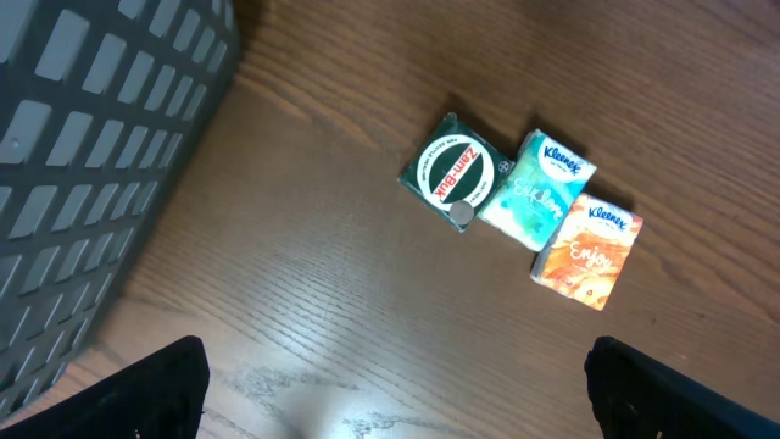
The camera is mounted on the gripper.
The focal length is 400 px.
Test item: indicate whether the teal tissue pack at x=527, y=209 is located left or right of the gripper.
right
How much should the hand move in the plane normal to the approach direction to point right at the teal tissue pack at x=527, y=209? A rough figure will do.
right by 10 centimeters, down by 4 centimeters
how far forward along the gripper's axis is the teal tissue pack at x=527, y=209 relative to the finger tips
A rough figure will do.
around 18 centimeters
